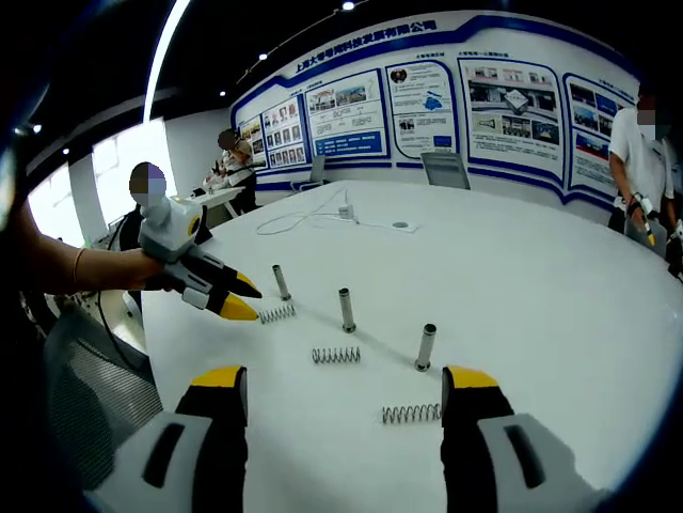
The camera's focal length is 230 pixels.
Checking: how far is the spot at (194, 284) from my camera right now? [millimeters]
216 millimeters
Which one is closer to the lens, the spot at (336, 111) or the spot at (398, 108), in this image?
The spot at (398, 108)
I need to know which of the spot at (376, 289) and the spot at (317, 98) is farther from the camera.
The spot at (317, 98)
